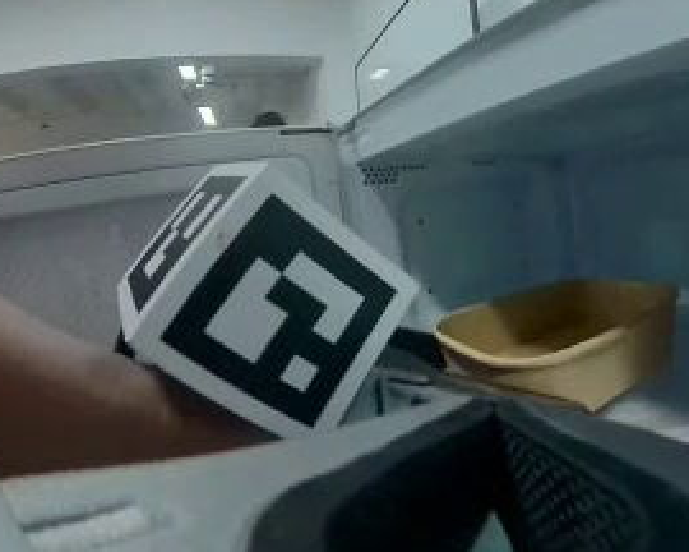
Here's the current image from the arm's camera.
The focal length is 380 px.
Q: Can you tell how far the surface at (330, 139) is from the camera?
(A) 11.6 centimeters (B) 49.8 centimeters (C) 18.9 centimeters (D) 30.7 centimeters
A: D
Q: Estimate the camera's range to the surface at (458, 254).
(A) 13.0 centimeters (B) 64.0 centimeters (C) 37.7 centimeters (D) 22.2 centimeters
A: C
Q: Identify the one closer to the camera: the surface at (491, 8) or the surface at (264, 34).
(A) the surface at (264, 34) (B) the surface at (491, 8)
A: B
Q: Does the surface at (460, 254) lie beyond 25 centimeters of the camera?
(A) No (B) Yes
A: B
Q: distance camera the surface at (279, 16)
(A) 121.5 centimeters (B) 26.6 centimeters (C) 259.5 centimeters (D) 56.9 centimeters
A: C
